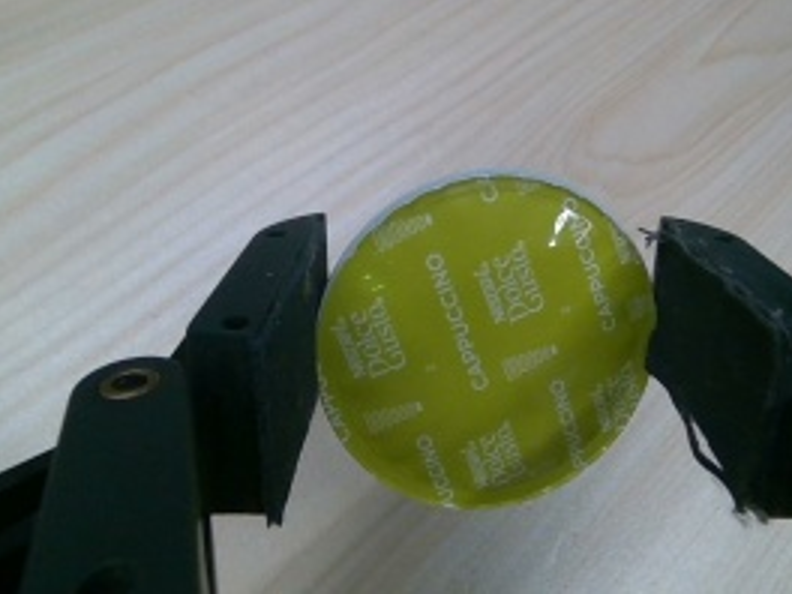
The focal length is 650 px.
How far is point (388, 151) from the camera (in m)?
0.20
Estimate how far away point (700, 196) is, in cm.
21.4
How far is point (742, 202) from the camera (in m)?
0.21
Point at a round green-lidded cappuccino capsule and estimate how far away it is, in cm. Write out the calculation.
Pixel: (487, 313)
Edge pixels: (486, 175), (486, 505)
Apparent span = 505 - 175 = 330 px
Physical span ≈ 4.7 cm
Distance = focal length · physical span / apparent span = 650 · 4.7 / 330 = 9.3 cm
